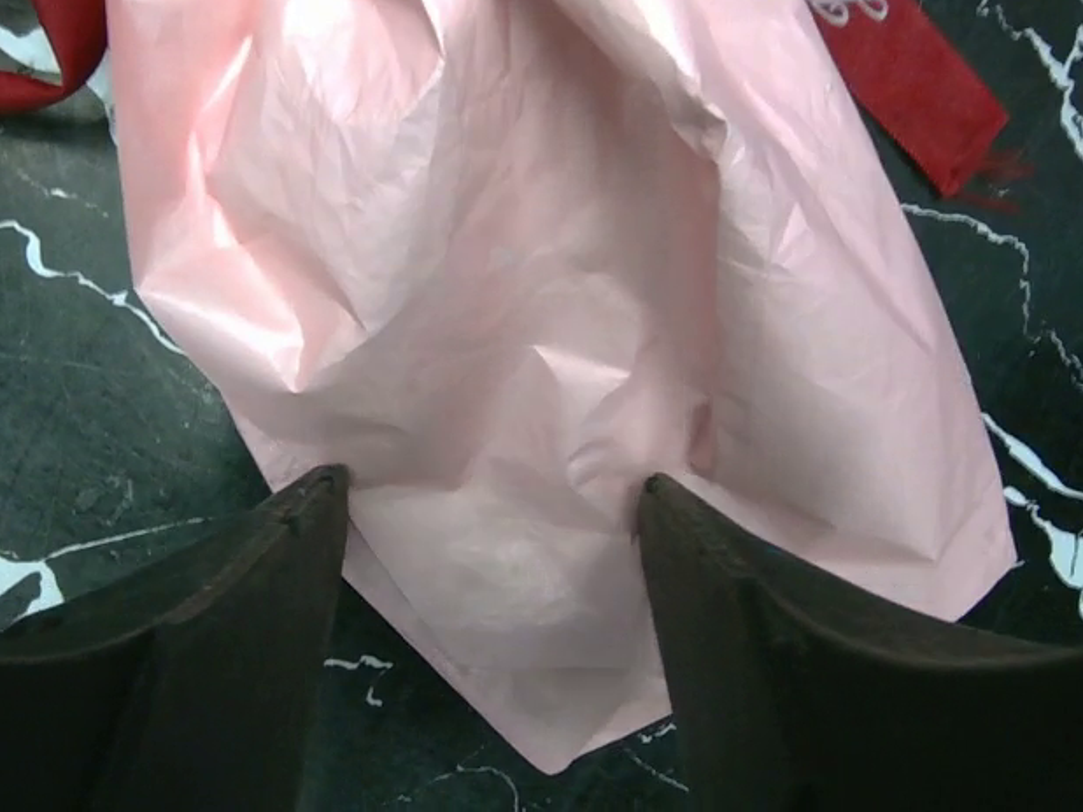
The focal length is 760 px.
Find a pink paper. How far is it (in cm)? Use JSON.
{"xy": [533, 272], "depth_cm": 12.7}
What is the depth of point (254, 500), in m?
0.157
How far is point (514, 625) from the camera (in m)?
0.144
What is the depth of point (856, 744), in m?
0.061
